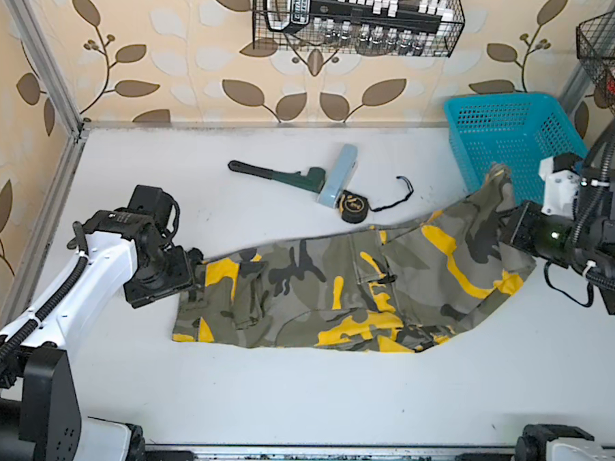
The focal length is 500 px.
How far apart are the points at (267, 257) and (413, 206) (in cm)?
35.1
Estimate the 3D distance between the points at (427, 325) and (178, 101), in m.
0.750
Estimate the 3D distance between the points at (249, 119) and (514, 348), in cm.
76.5
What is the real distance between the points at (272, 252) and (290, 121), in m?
0.417
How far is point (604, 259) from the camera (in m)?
0.526
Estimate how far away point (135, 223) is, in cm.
62.1
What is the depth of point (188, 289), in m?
0.784
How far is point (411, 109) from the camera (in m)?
1.224
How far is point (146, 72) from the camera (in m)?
1.147
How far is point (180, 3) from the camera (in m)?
1.016
